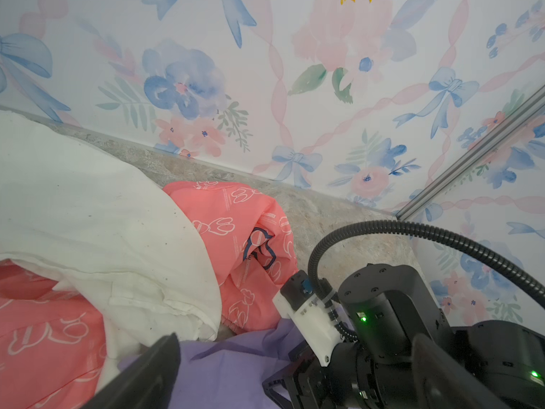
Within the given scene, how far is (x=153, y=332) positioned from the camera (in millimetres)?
282

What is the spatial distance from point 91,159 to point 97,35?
196 mm

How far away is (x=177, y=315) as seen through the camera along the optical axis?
12.29 inches

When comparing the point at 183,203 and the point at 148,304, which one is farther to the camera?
the point at 183,203

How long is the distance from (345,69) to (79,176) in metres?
0.505

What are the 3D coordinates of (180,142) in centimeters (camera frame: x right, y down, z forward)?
(-21.0, -13.3, 58.0)

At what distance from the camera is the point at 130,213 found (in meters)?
0.346

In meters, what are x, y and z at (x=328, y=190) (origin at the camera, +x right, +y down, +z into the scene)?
(0.181, -0.040, 0.755)

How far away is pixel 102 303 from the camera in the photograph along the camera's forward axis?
0.889 feet

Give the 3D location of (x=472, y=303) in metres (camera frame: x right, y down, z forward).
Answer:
(0.577, 0.267, 0.631)

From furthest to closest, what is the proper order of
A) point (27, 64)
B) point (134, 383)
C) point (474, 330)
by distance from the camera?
point (27, 64) > point (474, 330) > point (134, 383)

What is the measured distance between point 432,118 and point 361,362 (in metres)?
0.636

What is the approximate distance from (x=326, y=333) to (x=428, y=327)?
111 mm

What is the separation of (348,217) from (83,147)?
2.041ft

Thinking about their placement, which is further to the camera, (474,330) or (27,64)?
(27,64)

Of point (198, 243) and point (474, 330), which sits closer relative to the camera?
point (474, 330)

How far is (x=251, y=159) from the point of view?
63.8 centimetres

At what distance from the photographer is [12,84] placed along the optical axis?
18.40 inches

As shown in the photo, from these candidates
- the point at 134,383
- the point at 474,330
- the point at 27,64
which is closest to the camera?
the point at 134,383

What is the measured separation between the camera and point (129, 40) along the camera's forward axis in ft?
1.429

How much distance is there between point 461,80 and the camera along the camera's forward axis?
534 millimetres

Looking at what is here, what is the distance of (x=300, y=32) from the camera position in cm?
44.5

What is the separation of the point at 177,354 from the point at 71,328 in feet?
0.814
